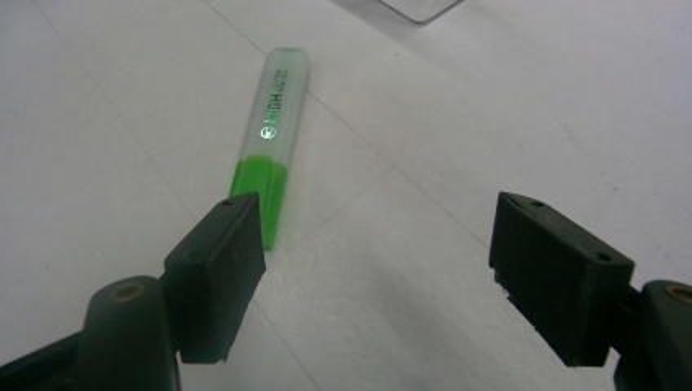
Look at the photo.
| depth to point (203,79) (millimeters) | 215 |
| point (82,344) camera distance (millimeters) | 52 |
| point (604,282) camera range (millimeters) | 65 |
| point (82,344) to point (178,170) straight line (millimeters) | 143 |
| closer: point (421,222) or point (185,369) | point (185,369) |
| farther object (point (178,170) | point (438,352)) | point (178,170) |
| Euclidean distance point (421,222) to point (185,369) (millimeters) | 117 |
